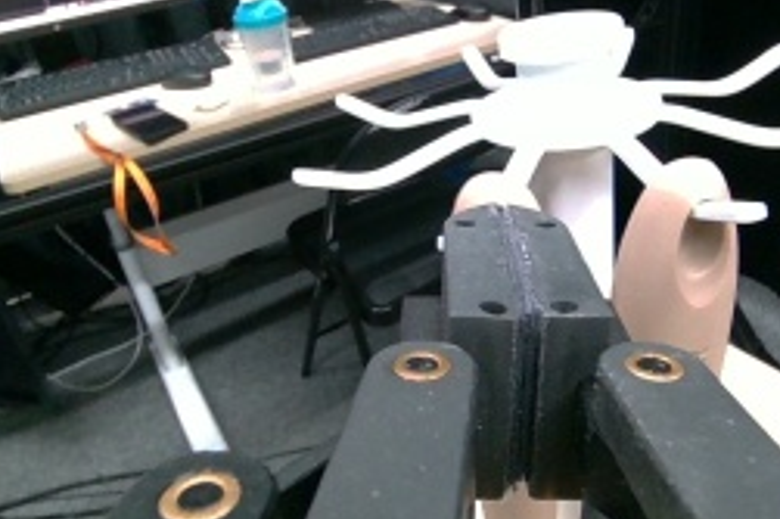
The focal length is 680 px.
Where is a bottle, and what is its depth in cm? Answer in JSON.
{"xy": [262, 38], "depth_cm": 115.7}
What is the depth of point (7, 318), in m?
1.395
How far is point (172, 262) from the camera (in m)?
1.640
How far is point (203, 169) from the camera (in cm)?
98.0
